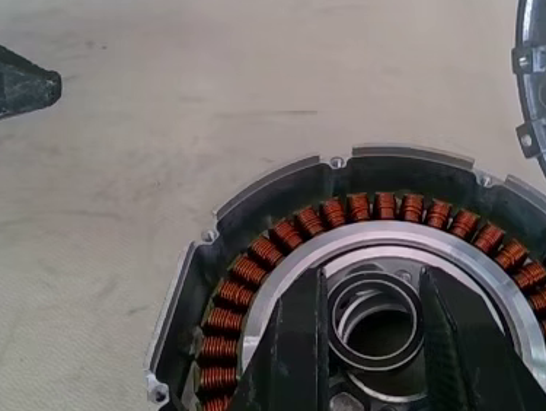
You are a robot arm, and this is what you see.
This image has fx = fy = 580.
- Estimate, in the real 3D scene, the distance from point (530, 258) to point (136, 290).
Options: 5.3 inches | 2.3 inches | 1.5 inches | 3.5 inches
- 3.5 inches
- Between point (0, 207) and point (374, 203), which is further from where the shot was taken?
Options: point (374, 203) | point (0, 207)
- point (0, 207)
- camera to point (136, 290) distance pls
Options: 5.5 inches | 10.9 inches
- 5.5 inches
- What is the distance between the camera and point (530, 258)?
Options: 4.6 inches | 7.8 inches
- 4.6 inches
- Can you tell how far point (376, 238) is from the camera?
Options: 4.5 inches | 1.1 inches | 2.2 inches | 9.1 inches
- 4.5 inches
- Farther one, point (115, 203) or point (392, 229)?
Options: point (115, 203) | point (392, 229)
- point (115, 203)
